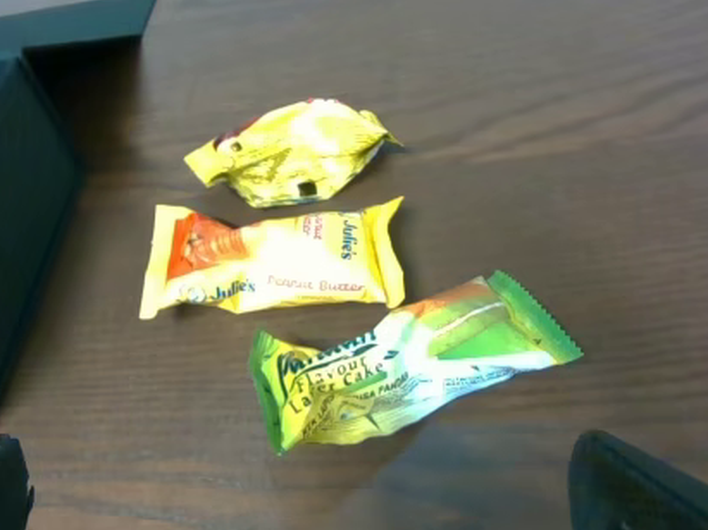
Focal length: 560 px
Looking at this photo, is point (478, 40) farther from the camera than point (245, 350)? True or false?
True
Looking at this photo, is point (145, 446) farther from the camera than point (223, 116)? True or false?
False
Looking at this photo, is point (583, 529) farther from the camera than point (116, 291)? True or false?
False
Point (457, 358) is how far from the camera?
0.214 m
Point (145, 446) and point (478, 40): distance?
0.317 m
